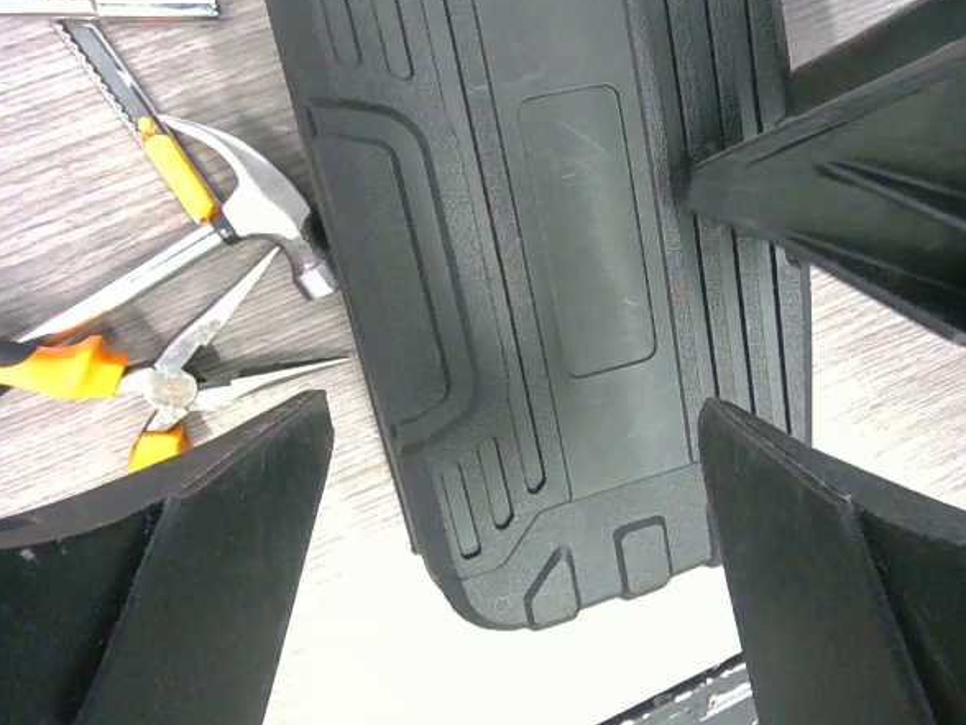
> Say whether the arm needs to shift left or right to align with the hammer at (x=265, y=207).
Left.
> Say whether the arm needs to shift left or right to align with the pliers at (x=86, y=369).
Left.
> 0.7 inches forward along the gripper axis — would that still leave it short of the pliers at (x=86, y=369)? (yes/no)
Yes.
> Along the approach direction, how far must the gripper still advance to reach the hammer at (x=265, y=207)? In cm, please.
Roughly 8 centimeters.
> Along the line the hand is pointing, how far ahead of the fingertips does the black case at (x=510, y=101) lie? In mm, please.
Roughly 75 millimeters.
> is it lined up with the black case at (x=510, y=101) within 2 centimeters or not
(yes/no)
No.
